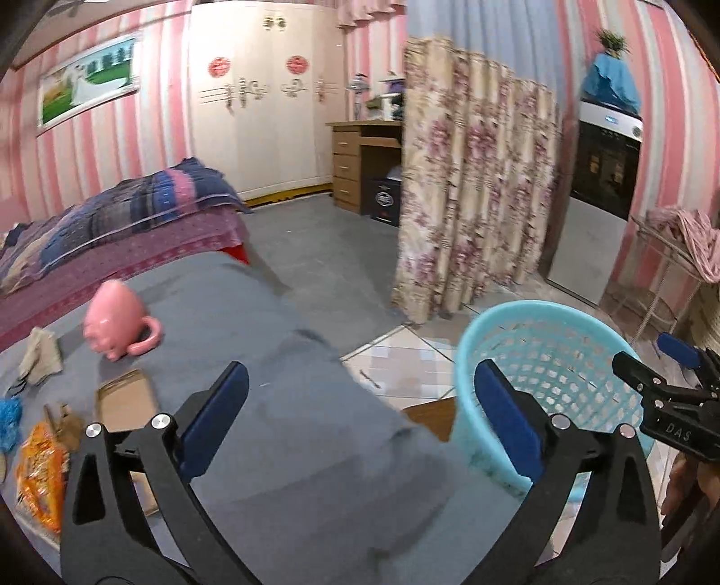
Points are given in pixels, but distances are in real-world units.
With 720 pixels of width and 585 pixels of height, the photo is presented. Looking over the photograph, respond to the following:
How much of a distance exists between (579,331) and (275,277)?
1281mm

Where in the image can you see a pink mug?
[117,319]

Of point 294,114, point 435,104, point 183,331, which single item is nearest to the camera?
point 183,331

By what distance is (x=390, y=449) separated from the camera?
0.172 meters

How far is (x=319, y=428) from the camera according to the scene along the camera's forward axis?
0.614ft

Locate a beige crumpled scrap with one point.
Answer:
(40,355)

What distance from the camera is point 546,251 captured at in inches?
54.72

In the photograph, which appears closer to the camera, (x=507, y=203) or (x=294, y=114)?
(x=507, y=203)

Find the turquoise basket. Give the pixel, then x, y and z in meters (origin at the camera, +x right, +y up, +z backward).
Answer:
(562, 324), at (0.262, -0.050, -0.288)

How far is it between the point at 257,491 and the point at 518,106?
1.199 meters

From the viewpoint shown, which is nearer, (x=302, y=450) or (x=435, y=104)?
(x=302, y=450)

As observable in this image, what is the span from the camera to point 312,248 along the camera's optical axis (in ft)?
5.321

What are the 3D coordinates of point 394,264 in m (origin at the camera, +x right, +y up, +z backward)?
(0.181, 0.112, -1.444)

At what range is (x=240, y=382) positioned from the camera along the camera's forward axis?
101 millimetres

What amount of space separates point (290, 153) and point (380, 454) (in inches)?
106.56

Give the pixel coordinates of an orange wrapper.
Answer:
(43, 472)

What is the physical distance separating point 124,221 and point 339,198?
1746 millimetres

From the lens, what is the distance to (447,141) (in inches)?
24.80

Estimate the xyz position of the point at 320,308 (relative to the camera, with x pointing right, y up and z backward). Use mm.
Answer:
(-162, -91, -1133)

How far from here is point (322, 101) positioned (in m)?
2.305

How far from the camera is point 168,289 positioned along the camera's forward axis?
33.1cm
